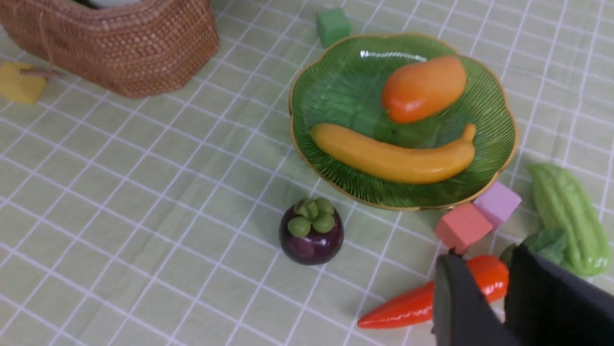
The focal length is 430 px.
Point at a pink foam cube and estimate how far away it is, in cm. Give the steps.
Location: (497, 202)
Opposite edges: (487, 190), (510, 216)
Span in the image = sqrt((510 - 487)^2 + (216 - 190)^2) = 35 px
Physical span: about 3.3 cm
Distance = focal length * physical span / span in the image = 430 * 3.3 / 35 = 40.5 cm
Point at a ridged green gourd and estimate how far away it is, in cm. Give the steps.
Location: (566, 210)
Opposite edges: (545, 163), (595, 274)
Span in the image = sqrt((595 - 545)^2 + (274 - 163)^2) = 122 px
Physical span: about 11.9 cm
Distance = focal length * physical span / span in the image = 430 * 11.9 / 122 = 41.9 cm
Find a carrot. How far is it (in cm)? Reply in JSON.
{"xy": [406, 310], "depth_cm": 38.4}
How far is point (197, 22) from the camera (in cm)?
49.8
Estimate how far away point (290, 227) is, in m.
0.393
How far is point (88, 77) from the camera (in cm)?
53.2
